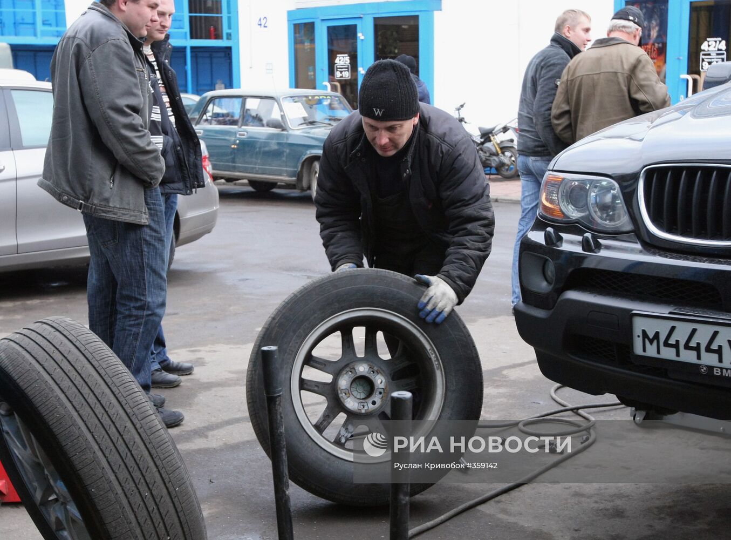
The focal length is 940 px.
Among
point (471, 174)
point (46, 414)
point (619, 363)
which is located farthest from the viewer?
point (471, 174)

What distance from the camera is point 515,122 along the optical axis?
1551 cm

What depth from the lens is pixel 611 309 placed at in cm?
291

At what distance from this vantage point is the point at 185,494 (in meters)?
2.50

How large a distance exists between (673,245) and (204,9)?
25.9m

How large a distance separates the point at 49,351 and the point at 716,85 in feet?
9.98

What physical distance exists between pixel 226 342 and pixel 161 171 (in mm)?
2041

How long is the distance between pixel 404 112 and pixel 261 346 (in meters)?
1.00

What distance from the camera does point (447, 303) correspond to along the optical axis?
11.1 ft

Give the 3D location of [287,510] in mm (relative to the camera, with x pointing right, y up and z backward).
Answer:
(-209, -646, -2523)

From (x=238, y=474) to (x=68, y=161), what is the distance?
1465mm

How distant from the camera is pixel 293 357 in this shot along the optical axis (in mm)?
3330

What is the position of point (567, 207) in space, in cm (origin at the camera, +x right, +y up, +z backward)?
(71, 22, -329)

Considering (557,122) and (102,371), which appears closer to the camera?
(102,371)

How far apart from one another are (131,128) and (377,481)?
1.75 meters

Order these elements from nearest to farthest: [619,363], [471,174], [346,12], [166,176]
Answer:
[619,363] < [471,174] < [166,176] < [346,12]

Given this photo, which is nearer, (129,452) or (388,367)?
(129,452)

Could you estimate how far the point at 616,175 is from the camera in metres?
3.10

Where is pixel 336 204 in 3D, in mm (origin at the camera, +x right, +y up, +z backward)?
(-119, 271, -3912)

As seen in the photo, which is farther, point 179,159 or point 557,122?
point 557,122

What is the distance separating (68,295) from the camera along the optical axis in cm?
730

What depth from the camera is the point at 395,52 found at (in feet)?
60.0

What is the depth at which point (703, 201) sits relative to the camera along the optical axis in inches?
113
